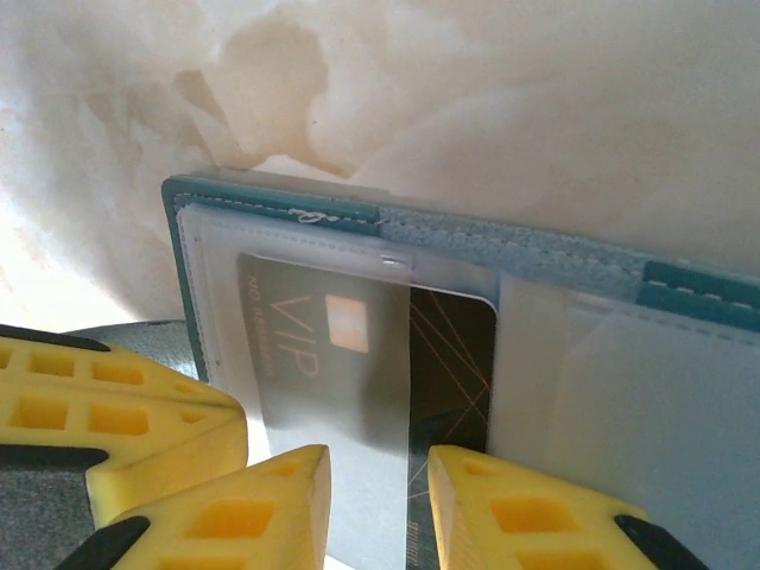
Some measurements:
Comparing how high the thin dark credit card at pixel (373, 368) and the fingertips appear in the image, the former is higher.
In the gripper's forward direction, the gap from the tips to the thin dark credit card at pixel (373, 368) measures 0.3 in.
